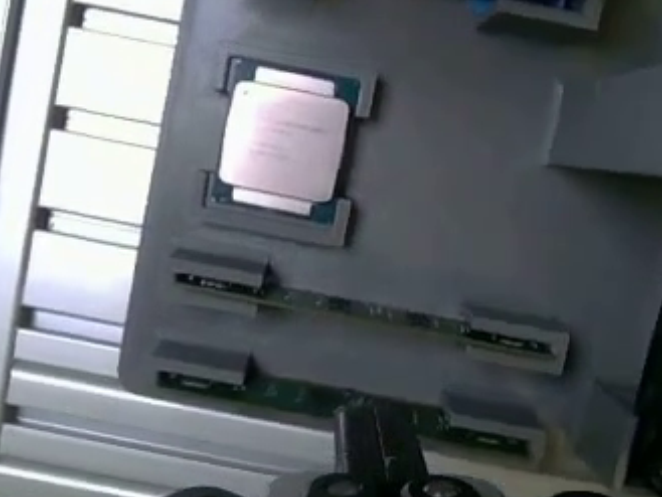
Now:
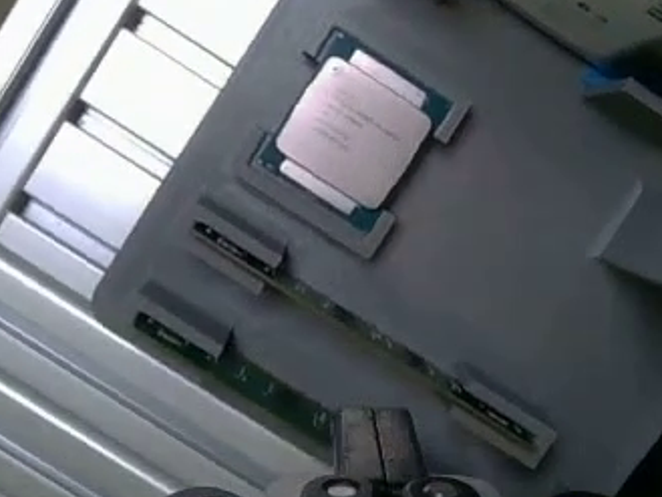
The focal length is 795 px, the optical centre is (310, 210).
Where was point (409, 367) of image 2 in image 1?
[414, 328]
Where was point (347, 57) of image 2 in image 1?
[251, 78]
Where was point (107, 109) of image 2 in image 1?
[67, 206]
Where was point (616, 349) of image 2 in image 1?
[598, 238]
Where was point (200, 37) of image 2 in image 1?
[121, 111]
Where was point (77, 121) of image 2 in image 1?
[46, 226]
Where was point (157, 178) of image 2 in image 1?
[133, 247]
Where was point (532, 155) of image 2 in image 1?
[452, 97]
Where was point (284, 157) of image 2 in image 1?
[232, 187]
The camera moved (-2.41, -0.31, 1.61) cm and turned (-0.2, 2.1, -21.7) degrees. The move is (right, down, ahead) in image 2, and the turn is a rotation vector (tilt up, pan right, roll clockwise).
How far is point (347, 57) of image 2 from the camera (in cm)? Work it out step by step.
In image 1: (251, 78)
Lens distortion: small
Without the rotation = (251, 78) rotated by (0.2, -2.1, 21.7) degrees = (276, 57)
Disparity in x = 276 - 347 = -71 px
Pixels from centre = 276 - 310 = -34 px
Depth = (focal length * move right - pixels from centre * move ahead) / disparity = (795 * (-2.41) - (-34) * 1.61) / (-71) = (-1915.95 - (-54.74)) / (-71) = -1861.21 / (-71) = 26.2 cm
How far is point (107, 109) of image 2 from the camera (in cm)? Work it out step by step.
In image 1: (67, 206)
Lens distortion: small
Without the rotation = (67, 206) rotated by (0.2, -2.1, 21.7) degrees = (55, 107)
Disparity in x = 55 - 107 = -52 px
Pixels from centre = 55 - 310 = -255 px
Depth = (focal length * move right - pixels from centre * move ahead) / disparity = (795 * (-2.41) - (-255) * 1.61) / (-52) = (-1915.95 - (-410.55)) / (-52) = -1505.4 / (-52) = 29.0 cm
